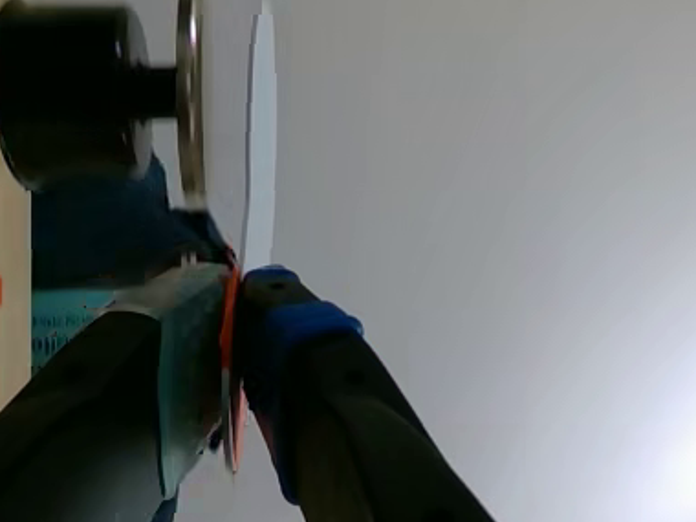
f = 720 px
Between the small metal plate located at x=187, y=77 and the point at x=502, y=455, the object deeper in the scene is the point at x=502, y=455.
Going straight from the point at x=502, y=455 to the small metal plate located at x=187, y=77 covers 148.9 centimetres.
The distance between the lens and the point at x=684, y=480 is 162.8 centimetres.
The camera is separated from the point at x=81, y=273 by 56.9 centimetres.
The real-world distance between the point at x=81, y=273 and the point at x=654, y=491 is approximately 149.7 centimetres.
